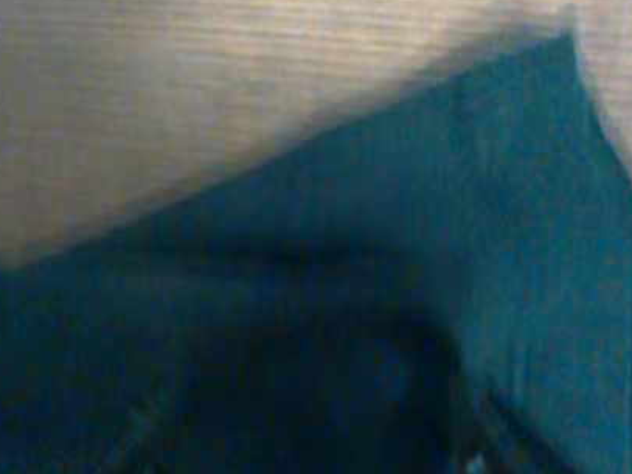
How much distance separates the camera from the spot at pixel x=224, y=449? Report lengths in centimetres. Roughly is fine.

Estimated at 11cm.

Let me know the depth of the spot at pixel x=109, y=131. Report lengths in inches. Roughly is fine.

The spot at pixel x=109, y=131 sits about 4in away.

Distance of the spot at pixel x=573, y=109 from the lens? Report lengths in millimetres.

Roughly 108mm from the viewpoint.

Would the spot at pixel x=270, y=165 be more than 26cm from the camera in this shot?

No

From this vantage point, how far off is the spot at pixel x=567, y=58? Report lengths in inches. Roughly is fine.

That's 4in.

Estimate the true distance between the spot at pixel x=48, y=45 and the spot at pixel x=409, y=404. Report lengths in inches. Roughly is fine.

Looks like 4in.

